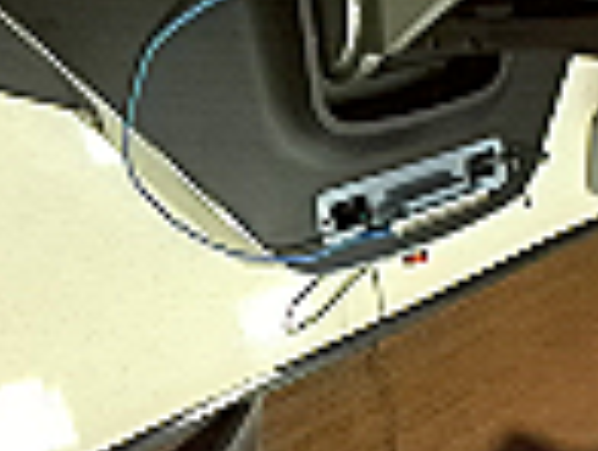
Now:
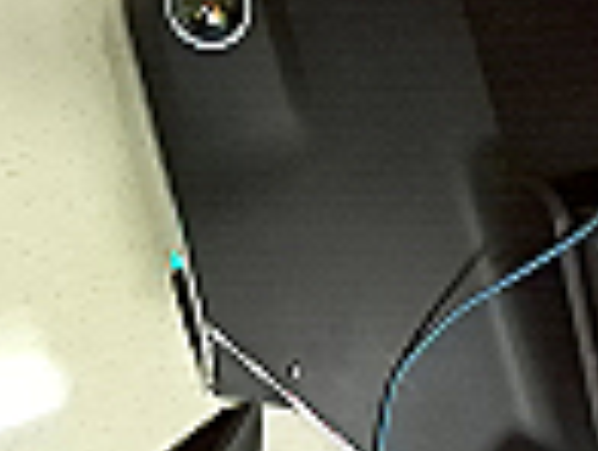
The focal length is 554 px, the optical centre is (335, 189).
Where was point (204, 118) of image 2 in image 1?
out of view
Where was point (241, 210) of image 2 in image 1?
out of view
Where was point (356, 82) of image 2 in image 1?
out of view
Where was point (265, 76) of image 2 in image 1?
out of view
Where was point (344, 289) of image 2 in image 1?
out of view
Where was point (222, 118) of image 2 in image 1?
out of view
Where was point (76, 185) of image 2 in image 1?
out of view
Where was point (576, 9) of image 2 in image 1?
out of view
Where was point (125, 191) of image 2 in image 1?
out of view
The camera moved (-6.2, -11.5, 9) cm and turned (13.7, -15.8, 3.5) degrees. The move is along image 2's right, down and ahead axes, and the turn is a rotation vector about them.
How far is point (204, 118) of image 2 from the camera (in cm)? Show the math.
Same point in image 1: out of view, so can't triangulate
Depth by eye ~ 34.4 cm
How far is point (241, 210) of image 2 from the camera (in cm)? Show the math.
Same point in image 1: out of view, so can't triangulate
Depth by eye ~ 34.6 cm
